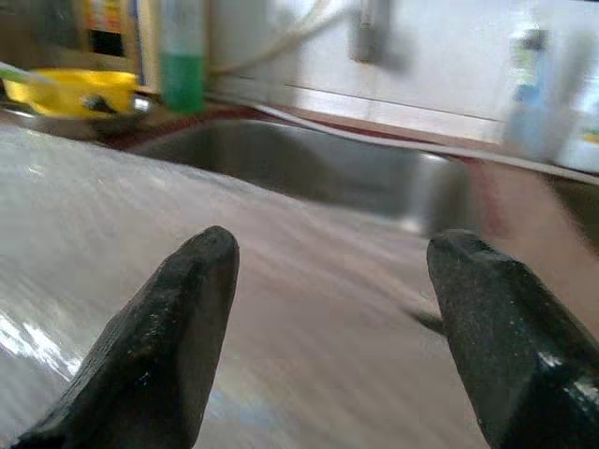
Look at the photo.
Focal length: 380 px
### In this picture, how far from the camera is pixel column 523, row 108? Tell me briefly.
The distance between the lens and pixel column 523, row 108 is 0.50 m.

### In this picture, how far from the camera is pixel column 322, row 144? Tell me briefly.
The distance between the lens and pixel column 322, row 144 is 0.63 m.

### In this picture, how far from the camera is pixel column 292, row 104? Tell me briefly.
The distance between the lens and pixel column 292, row 104 is 0.72 m.

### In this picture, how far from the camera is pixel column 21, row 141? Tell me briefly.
The distance between the lens and pixel column 21, row 141 is 0.37 m.

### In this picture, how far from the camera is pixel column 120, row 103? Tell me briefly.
The distance between the lens and pixel column 120, row 103 is 0.45 m.

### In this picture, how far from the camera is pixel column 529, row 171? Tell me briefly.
The distance between the lens and pixel column 529, row 171 is 0.49 m.

